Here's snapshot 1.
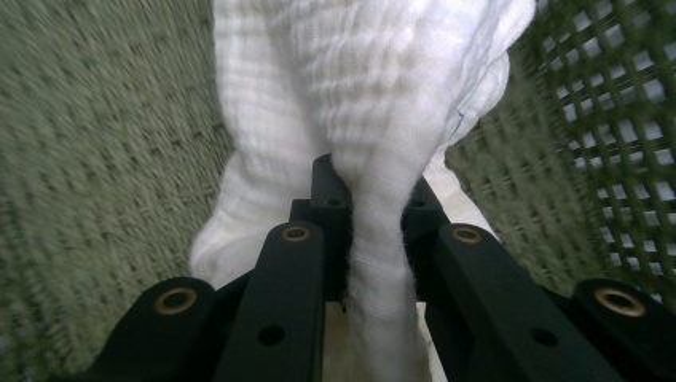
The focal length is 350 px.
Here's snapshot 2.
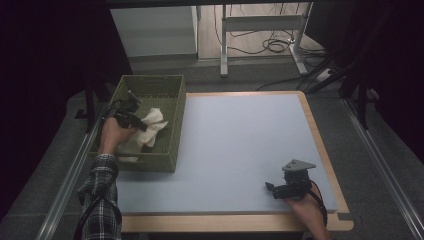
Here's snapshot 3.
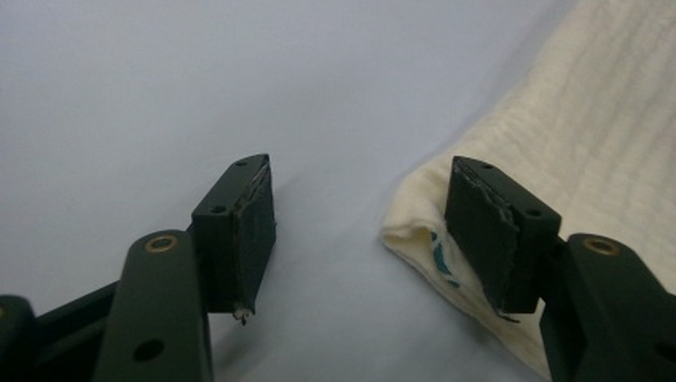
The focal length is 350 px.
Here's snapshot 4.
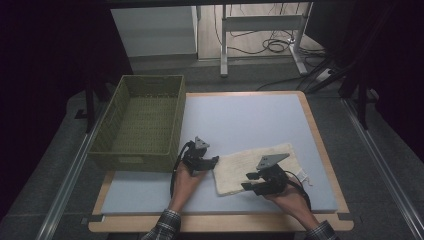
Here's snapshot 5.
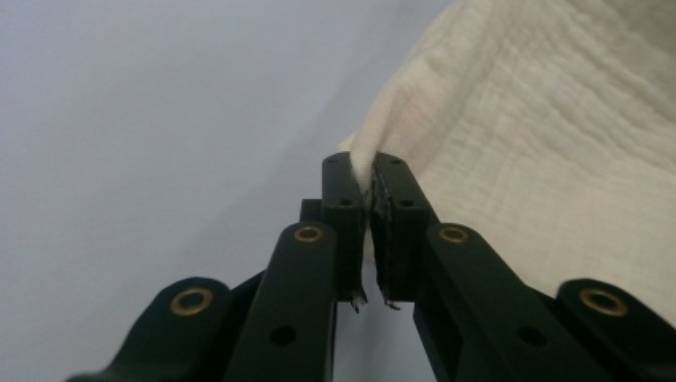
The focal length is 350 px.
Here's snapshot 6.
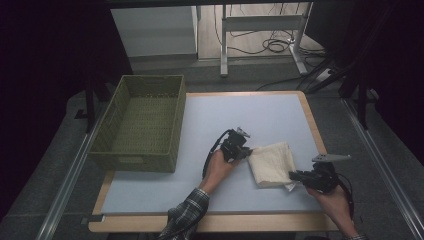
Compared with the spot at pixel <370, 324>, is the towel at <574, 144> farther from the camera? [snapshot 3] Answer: Yes
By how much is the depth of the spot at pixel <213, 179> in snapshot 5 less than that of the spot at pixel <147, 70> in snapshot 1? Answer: 3.2 cm
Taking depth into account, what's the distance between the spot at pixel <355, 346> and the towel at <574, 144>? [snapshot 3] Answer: About 10.8 cm
